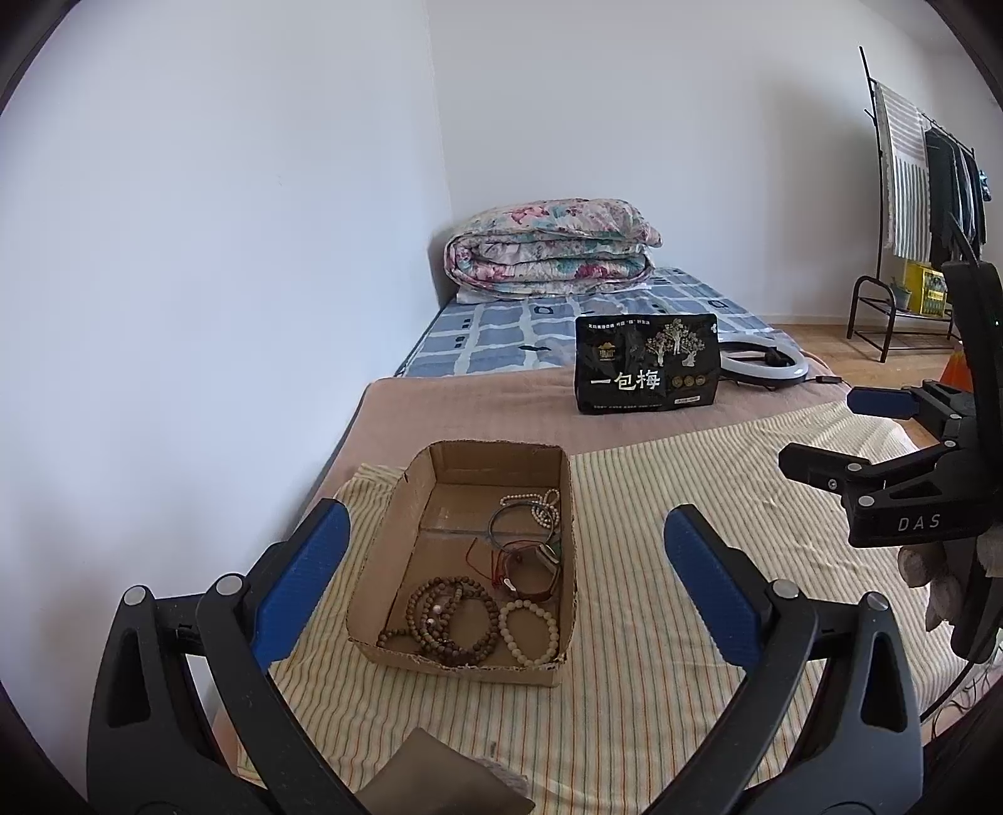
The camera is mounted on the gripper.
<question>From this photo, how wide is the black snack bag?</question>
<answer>0.149 meters</answer>
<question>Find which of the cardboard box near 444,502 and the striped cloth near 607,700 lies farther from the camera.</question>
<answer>the cardboard box</answer>
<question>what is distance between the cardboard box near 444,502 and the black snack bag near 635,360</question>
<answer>0.350 meters</answer>
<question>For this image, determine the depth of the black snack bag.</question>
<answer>0.569 meters</answer>
